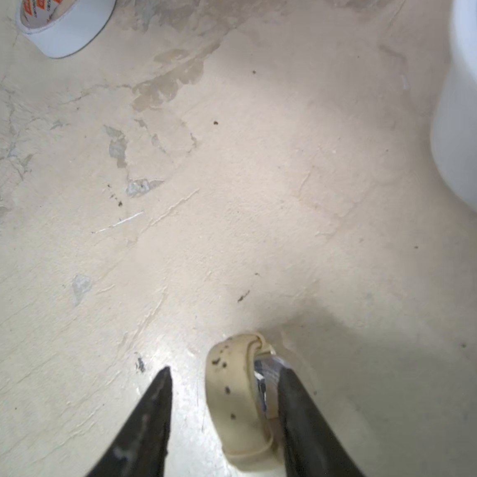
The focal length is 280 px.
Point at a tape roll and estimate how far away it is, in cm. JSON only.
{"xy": [60, 23], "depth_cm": 22.7}
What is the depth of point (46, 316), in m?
0.183
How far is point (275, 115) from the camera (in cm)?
16.6
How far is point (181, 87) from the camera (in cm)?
19.6
